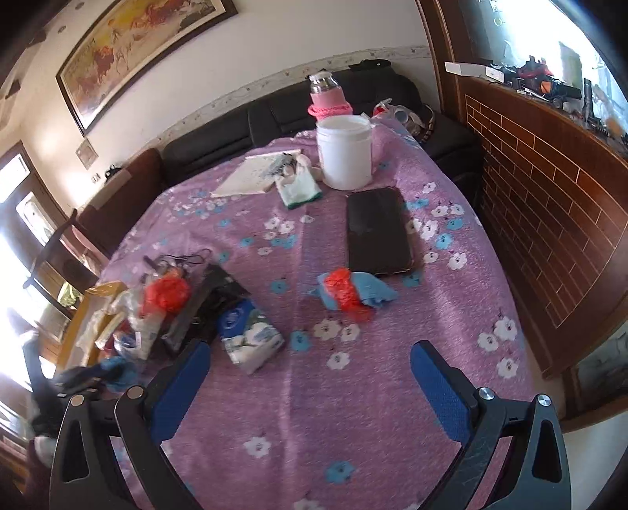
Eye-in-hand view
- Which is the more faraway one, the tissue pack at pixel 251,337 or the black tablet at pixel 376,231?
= black tablet
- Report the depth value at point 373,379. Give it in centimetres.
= 18.9
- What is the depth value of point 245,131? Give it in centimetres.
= 133.9
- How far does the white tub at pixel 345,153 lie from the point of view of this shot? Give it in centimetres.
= 31.8
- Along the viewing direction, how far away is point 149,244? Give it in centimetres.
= 52.2
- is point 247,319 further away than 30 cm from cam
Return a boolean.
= false
